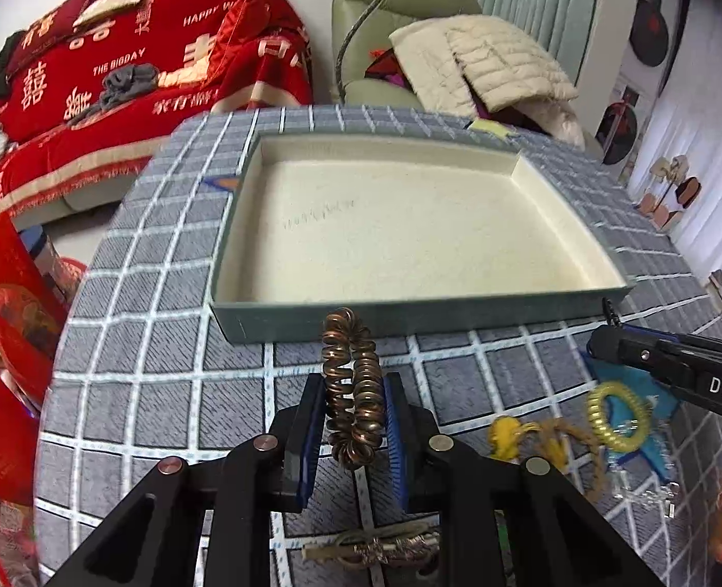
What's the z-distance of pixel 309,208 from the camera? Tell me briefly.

Around 24.3 cm.

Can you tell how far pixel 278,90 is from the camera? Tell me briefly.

Roughly 75.8 cm.

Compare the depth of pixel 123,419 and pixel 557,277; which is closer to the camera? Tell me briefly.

Going with pixel 123,419.

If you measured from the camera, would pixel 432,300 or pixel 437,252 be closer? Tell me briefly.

Pixel 432,300 is closest.

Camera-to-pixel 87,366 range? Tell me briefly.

That's 13.8 cm.

